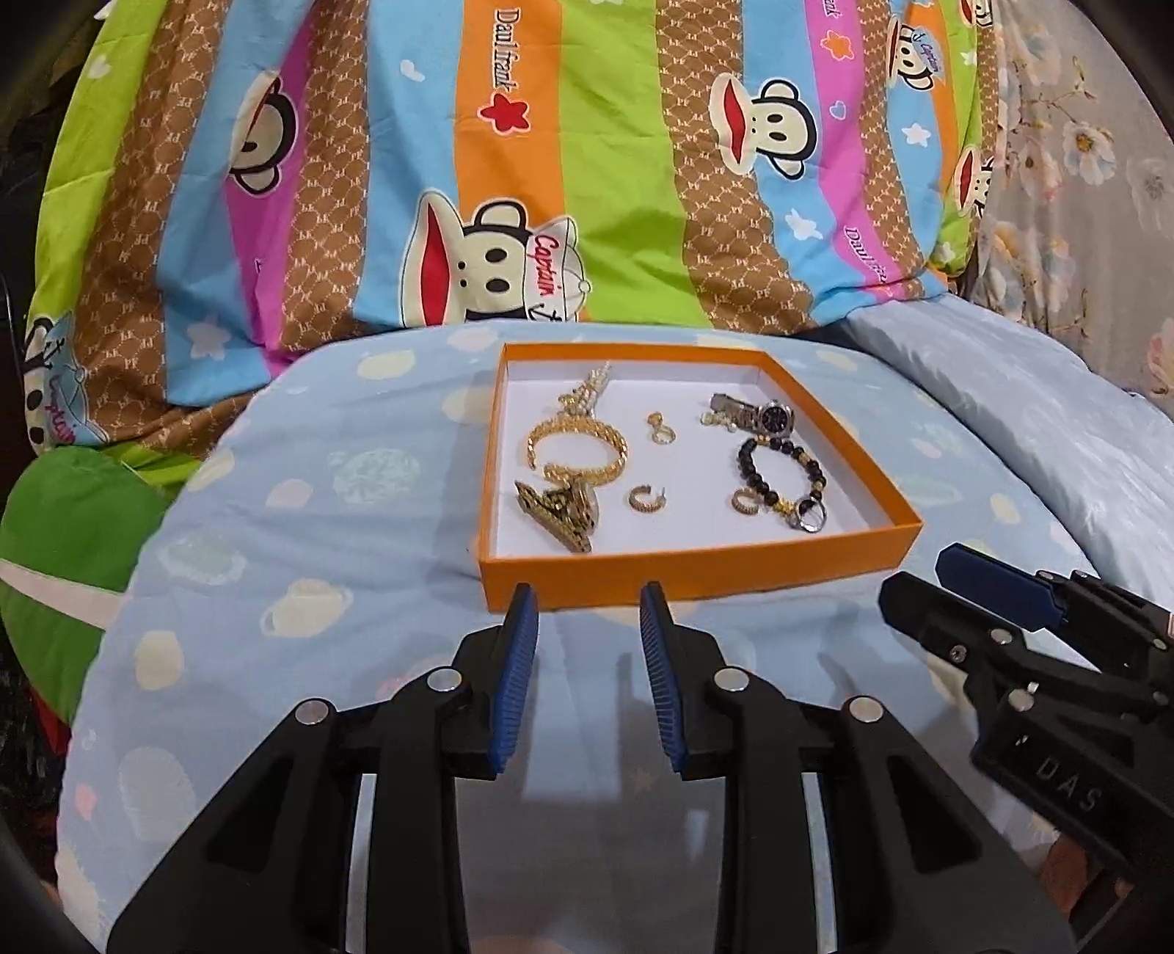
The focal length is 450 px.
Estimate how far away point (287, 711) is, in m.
0.126
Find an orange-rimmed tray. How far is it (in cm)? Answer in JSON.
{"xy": [698, 569], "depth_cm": 16.9}
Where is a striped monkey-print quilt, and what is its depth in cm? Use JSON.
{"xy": [551, 184], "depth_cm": 45.3}
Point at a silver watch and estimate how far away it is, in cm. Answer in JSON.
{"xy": [756, 415], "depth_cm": 28.7}
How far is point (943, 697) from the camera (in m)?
0.134
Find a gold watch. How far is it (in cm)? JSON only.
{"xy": [562, 511], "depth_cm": 20.7}
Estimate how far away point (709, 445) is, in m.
0.277
